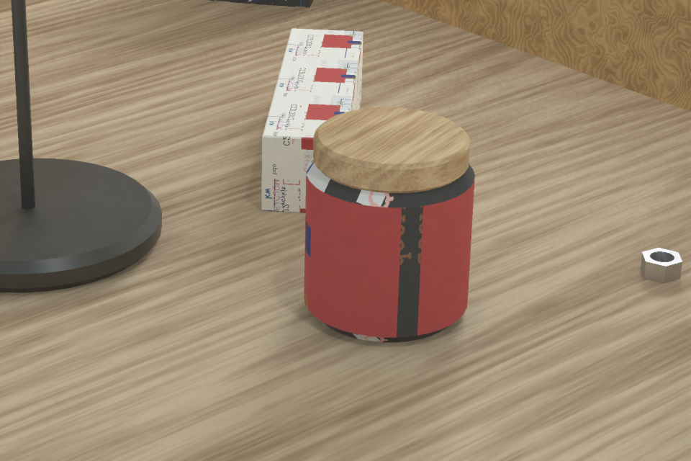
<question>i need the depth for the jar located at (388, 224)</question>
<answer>Around 93 cm</answer>
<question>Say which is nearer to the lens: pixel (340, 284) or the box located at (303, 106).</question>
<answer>Pixel (340, 284)</answer>
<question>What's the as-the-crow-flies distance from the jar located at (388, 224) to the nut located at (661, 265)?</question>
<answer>Around 17 cm</answer>
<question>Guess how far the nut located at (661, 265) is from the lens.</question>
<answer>Around 102 cm</answer>
